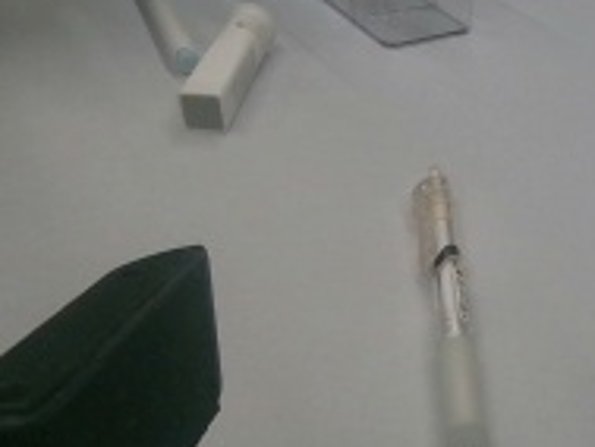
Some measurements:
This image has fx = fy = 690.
- How far off is pixel <187, 42> from whoever took this picture, in centimetres?
- 37.3 centimeters or so.
- Does pixel <206, 11> appear closer to the camera than pixel <451, 92> in this picture? (yes/no)
- no
- Which is further into the scene, pixel <590, 250> or pixel <524, 429>?
- Pixel <590, 250> is farther.
- Out of pixel <476, 357> and pixel <316, 124>, which is closer in?
- Pixel <476, 357> is closest.
